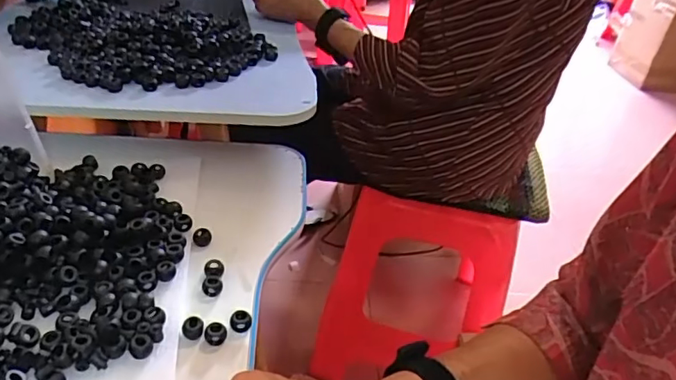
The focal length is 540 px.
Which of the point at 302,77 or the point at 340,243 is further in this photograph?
the point at 340,243

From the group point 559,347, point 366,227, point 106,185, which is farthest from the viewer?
point 366,227

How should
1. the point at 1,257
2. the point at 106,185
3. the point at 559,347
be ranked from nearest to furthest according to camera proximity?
the point at 559,347
the point at 1,257
the point at 106,185

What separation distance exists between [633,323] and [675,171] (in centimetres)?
8.8

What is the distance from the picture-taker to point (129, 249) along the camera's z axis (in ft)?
1.55

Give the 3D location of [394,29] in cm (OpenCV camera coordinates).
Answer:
(18.1, -52.2, 176.9)

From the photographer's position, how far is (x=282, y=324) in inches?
48.87

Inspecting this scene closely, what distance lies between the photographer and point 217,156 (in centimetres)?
64.1

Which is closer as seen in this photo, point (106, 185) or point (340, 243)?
point (106, 185)

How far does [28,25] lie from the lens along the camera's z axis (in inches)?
28.67

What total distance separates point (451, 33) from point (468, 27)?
2.2cm

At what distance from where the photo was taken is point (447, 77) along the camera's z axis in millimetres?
745

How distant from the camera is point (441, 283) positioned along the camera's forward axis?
1.40 meters

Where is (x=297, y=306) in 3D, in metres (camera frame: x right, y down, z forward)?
(-0.101, 0.281, 1.329)

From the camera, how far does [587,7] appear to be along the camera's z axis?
0.70 m

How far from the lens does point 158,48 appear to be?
2.265ft

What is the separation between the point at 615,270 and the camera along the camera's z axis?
14.55 inches

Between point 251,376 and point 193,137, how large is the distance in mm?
456

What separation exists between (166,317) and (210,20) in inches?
19.41

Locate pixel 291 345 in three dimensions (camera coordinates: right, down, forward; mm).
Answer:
(-105, 342, 1205)

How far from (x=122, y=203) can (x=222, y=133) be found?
0.19m

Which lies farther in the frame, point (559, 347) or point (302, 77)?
point (302, 77)

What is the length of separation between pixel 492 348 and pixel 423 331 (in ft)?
3.25
